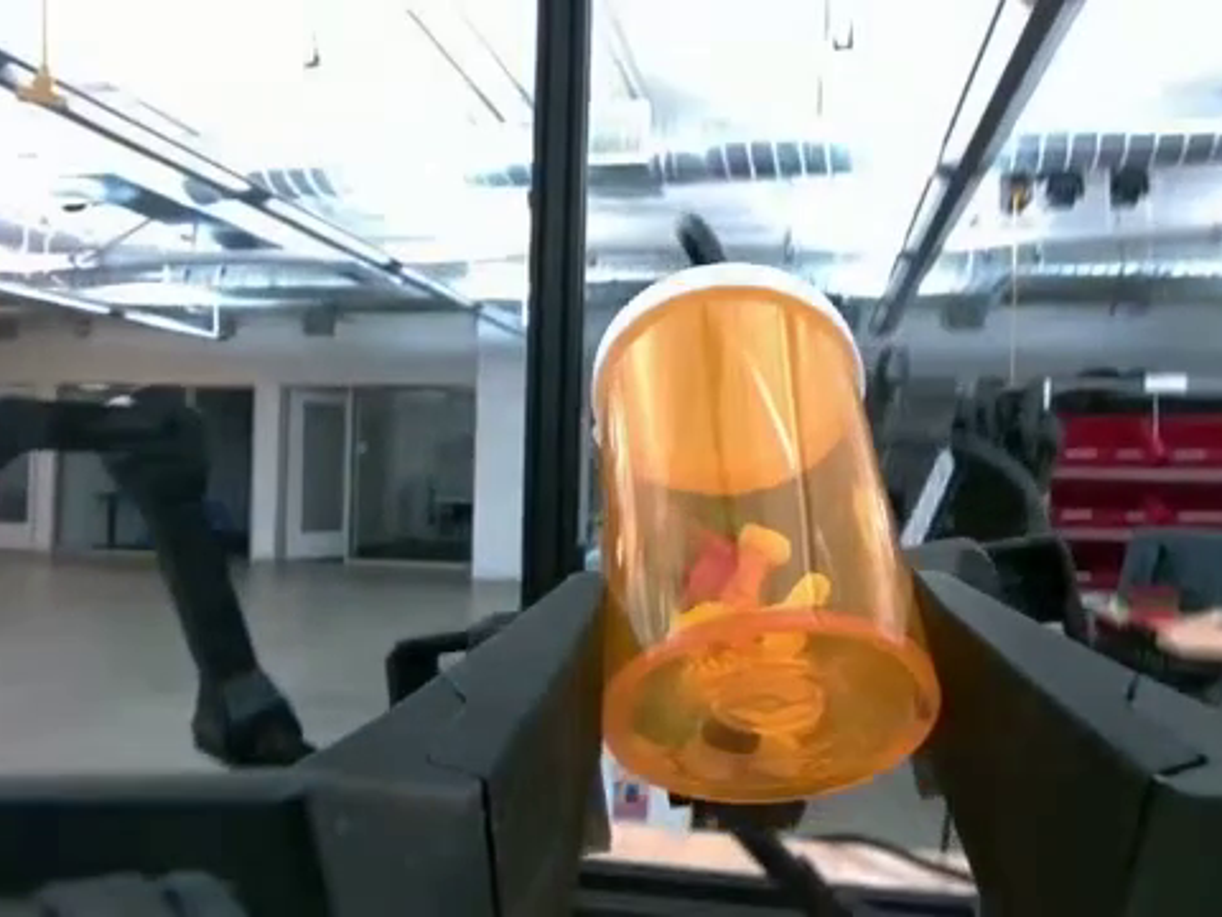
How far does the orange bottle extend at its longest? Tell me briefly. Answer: End to end, the orange bottle spans about 7.2 cm.
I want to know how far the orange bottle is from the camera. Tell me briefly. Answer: From where the picture was taken, the orange bottle is about 9.0 cm away.
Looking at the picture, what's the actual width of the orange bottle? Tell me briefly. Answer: For the orange bottle, the width is 3.6 cm.
